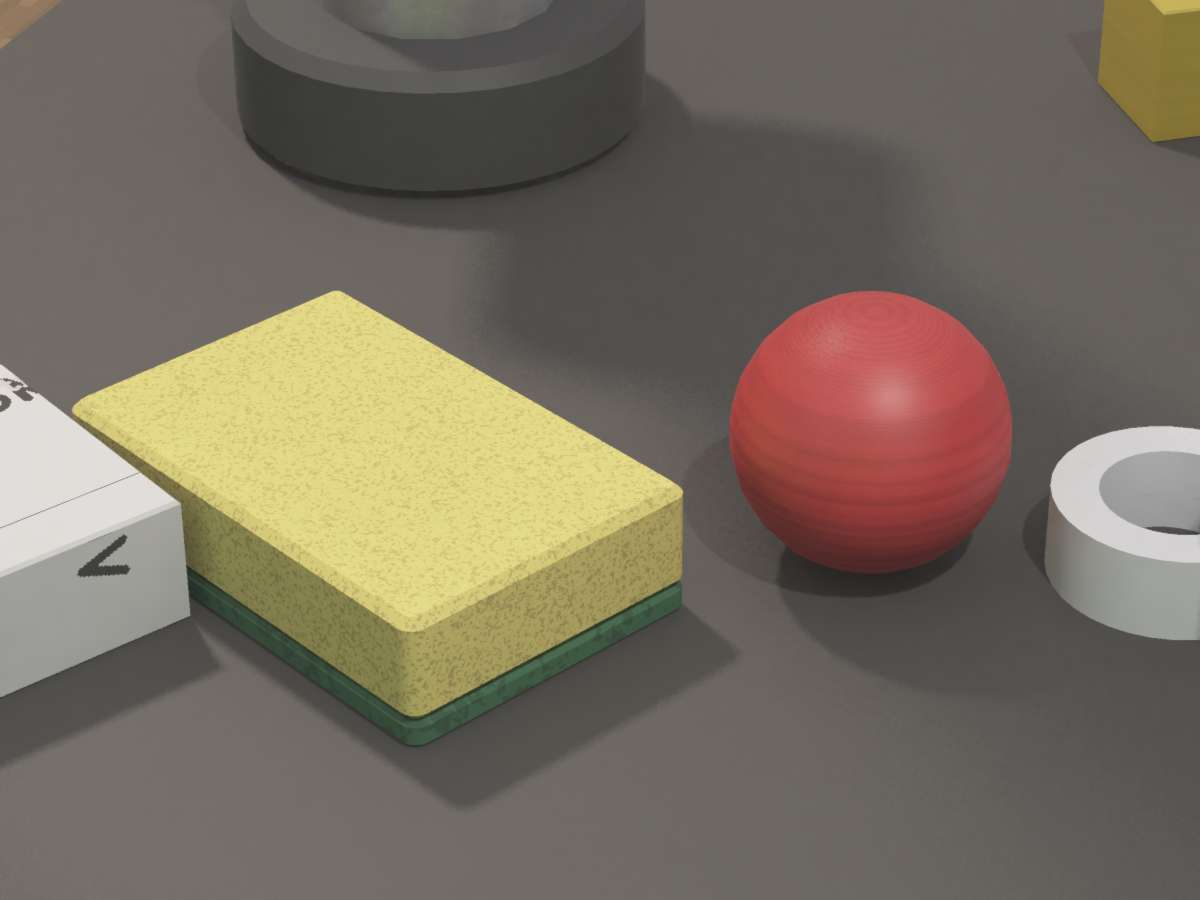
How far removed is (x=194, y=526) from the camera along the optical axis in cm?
67.6

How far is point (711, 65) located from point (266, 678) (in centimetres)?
29.8

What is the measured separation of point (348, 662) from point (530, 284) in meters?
0.17

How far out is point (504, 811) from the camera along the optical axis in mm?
628

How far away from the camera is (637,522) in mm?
662

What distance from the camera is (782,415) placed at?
0.67 m

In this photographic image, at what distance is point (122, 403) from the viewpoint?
697 millimetres

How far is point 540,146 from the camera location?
834 mm

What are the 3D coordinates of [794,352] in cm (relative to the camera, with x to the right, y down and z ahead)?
(3.9, -2.0, 66.9)

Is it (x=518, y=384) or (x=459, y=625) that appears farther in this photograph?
(x=518, y=384)

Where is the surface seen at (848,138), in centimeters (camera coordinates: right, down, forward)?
(6.5, -8.1, 86.5)

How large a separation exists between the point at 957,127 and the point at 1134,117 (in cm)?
4.6

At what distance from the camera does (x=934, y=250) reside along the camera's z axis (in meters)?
0.81

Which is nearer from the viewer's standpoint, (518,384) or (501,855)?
(501,855)

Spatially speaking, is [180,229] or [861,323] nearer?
[861,323]

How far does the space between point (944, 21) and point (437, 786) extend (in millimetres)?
367

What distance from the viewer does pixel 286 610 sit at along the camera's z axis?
0.66 m
